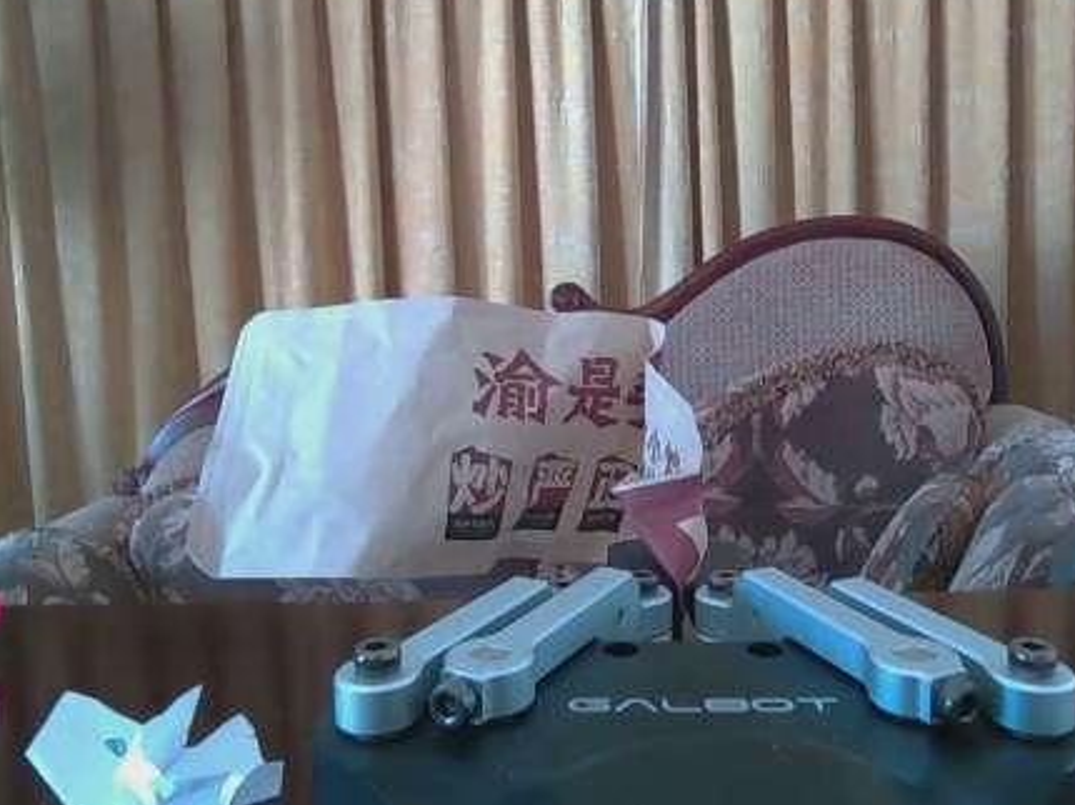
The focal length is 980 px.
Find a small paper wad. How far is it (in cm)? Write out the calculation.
Position in the image: (118, 768)
Opposite edges: (34, 764), (261, 755)
Size in pixels = √((261 − 34)² + (764 − 755)²) = 227 px
True size ≈ 10.1 cm
Distance from the camera = focal length × true size ÷ size in pixels = 980 × 10.1 ÷ 227 = 43.6 cm
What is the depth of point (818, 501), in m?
1.562
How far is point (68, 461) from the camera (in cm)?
248.0
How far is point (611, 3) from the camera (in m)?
2.332
